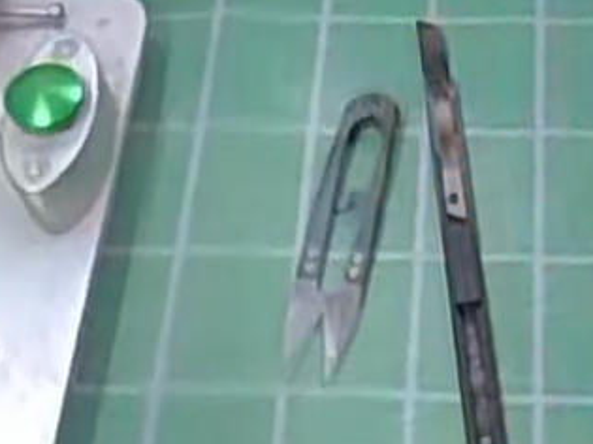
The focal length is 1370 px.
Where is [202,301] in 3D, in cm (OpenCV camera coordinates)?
(-2.9, 2.5, 44.0)

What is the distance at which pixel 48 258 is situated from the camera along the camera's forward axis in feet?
1.405

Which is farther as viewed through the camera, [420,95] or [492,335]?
[420,95]

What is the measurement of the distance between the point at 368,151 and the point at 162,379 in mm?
100

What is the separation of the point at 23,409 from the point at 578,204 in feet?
0.599

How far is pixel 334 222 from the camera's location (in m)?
0.447

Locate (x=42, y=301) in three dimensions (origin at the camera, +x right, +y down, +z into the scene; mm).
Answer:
(-75, 24, 423)

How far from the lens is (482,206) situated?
17.41 inches

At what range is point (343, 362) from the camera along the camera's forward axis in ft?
1.384

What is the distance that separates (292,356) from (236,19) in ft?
0.438

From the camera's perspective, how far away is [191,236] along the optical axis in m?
0.451

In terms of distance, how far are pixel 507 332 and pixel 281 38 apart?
13.9cm

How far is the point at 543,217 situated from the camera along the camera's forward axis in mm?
437

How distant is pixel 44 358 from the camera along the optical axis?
0.413 m

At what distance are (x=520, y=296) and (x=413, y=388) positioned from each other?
4.6 cm

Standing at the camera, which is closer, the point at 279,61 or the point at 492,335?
the point at 492,335

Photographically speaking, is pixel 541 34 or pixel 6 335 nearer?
pixel 6 335

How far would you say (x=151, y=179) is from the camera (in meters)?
0.468

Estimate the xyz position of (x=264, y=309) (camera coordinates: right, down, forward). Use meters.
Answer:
(-0.010, 0.028, 0.439)

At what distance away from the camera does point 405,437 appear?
405 millimetres

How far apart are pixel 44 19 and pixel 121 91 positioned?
43 millimetres
